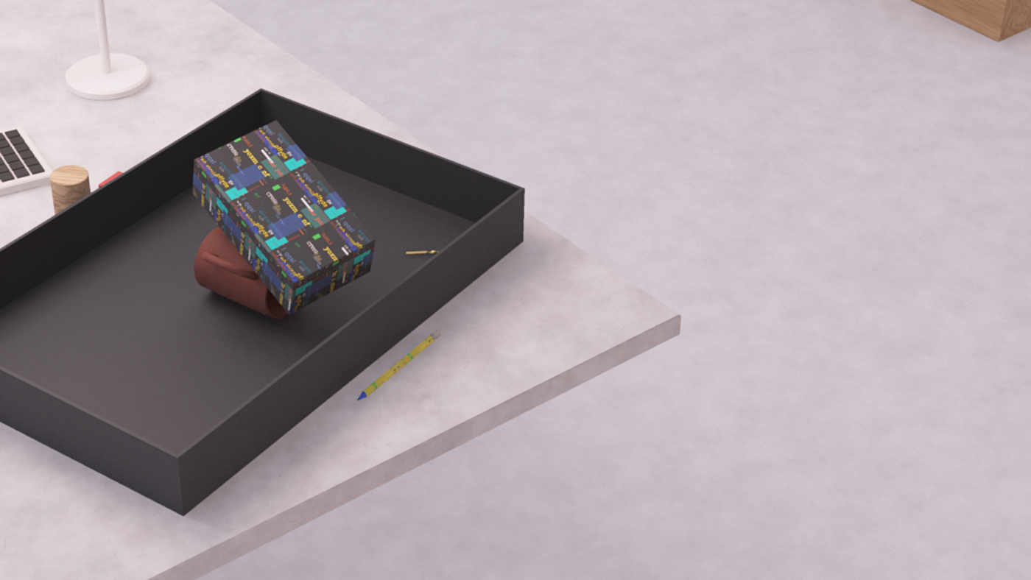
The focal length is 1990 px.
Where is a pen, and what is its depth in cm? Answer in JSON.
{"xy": [400, 364], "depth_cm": 215.5}
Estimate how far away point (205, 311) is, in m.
2.23
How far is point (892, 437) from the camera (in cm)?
310.5
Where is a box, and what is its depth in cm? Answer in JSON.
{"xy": [283, 216], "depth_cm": 214.1}
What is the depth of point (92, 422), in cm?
197.0
